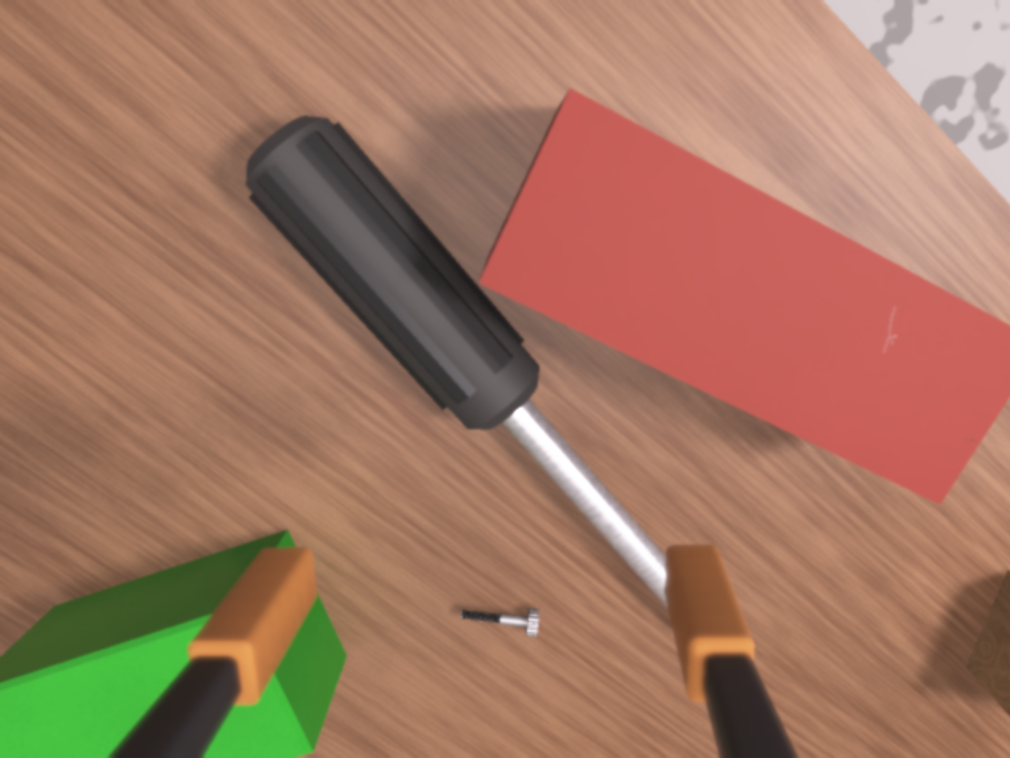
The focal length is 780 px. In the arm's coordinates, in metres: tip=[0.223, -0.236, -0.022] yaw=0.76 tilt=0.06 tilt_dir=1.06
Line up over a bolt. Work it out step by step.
Bolt: pixel (507, 619)
Spot straight below the gripper: (502, 401)
Offset right in the picture ≈ 0.000 m
Offset up in the picture ≈ -0.066 m
Picture right, in the arm's axes = (cos(yaw), sin(yaw)) = (cos(0.76), sin(0.76)) = (0.725, 0.689)
Picture up, in the arm's axes = (-sin(yaw), cos(yaw)) = (-0.689, 0.725)
Move = offset right * picture right + offset up * picture up = 0.000 * (0.725, 0.689) + (-0.066) * (-0.689, 0.725) = (0.045, -0.048) m
Goal = tip + move = (0.223, -0.236) + (0.045, -0.048) = (0.268, -0.284) m
Distance to move = sqrt(0.045^2 + (-0.048)^2) = 0.066 m
Already lined up (within 0.02 m)? 0.066 >= 0.02, so no
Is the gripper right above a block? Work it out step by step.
Block: pixel (753, 300)
Spot straight below the gripper: (502, 401)
Offset right in the picture ≈ 0.049 m
Offset up in the picture ≈ 0.025 m
Picture right, in the arm's axes = (cos(yaw), sin(yaw)) = (cos(0.76), sin(0.76)) = (0.725, 0.689)
Picture up, in the arm's axes = (-sin(yaw), cos(yaw)) = (-0.689, 0.725)
Move = offset right * picture right + offset up * picture up = 0.049 * (0.725, 0.689) + 0.025 * (-0.689, 0.725) = (0.018, 0.052) m
Goal = tip + move = (0.223, -0.236) + (0.018, 0.052) = (0.241, -0.184) m
Distance to move = sqrt(0.018^2 + 0.052^2) = 0.055 m
Lined up (within 0.02 m)? 0.055 >= 0.02, so no
